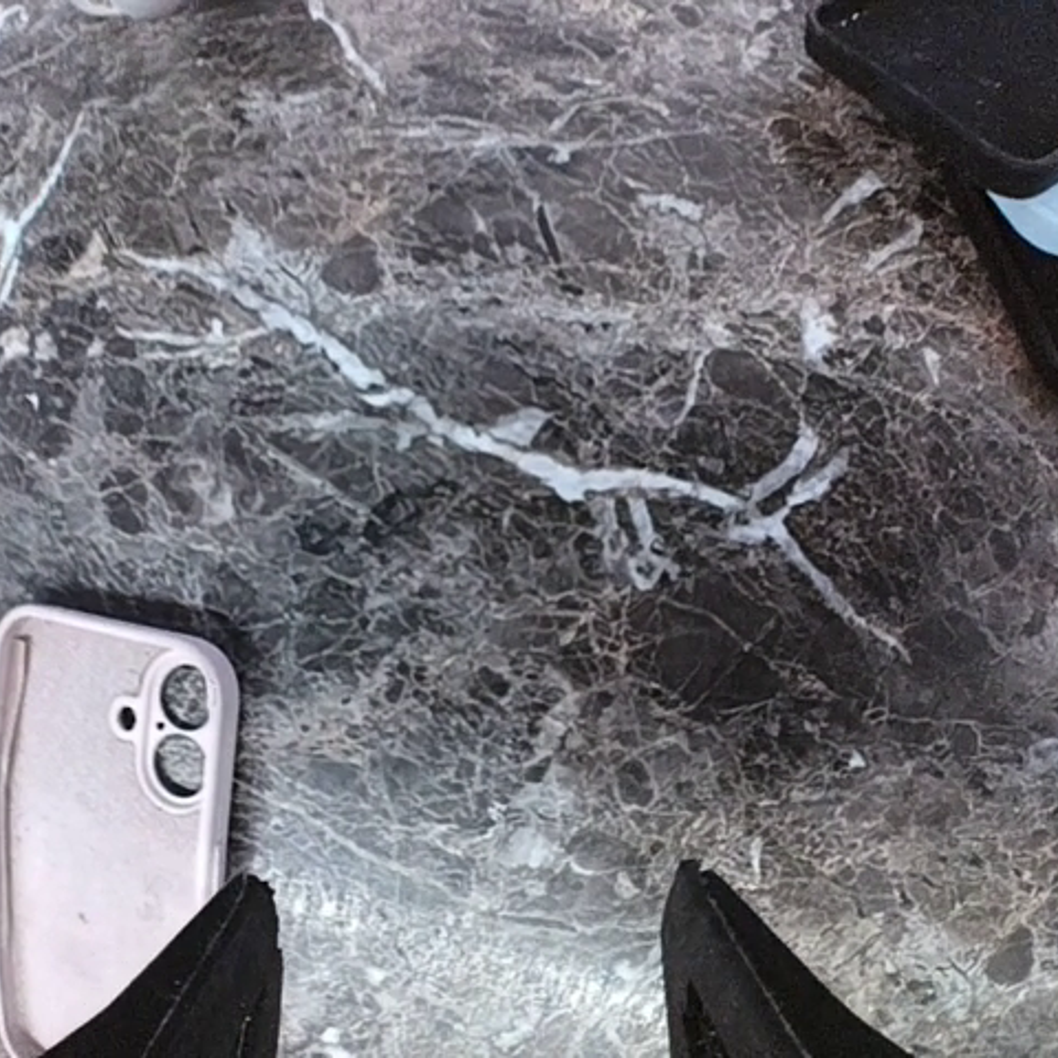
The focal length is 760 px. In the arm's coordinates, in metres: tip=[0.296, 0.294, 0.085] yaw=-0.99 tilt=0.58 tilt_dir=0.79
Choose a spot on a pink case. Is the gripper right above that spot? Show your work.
Pink case: at (102, 860)
Spot straight below the gripper: (518, 800)
Offset right in the picture ~ -0.110 m
Offset up in the picture ~ -0.026 m
Picture right, in the arm's axes = (cos(yaw), sin(yaw)) = (cos(-0.99), sin(-0.99)) = (0.549, -0.836)
Picture up, in the arm's axes = (-sin(yaw), cos(yaw)) = (0.836, 0.549)
Move = offset right * picture right + offset up * picture up = -0.110 * (0.549, -0.836) + (-0.026) * (0.836, 0.549) = (-0.082, 0.078) m
Target = tip + move = (0.296, 0.294) + (-0.082, 0.078) = (0.214, 0.372) m
Length of the move = sqrt((-0.082)**2 + 0.078**2) = 0.113 m
Lined up (within 0.02 m)? 0.113 >= 0.02, so no
